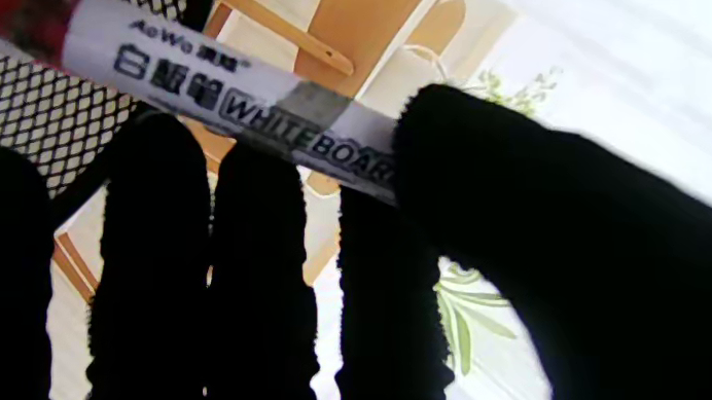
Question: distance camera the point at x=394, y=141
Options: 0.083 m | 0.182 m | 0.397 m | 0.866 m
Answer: 0.083 m

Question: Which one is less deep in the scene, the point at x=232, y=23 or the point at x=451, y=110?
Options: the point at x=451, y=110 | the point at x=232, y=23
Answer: the point at x=451, y=110

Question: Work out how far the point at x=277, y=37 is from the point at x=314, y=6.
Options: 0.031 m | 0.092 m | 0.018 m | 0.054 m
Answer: 0.031 m

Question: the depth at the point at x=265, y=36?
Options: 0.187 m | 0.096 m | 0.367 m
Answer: 0.367 m

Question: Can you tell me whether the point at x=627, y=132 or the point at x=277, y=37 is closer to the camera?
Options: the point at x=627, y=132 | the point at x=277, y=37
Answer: the point at x=627, y=132

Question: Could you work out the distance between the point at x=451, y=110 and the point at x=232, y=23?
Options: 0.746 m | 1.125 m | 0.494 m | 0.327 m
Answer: 0.327 m

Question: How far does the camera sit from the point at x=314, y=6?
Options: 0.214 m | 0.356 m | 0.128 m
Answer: 0.356 m

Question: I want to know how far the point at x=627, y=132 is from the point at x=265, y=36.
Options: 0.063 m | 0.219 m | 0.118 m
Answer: 0.219 m

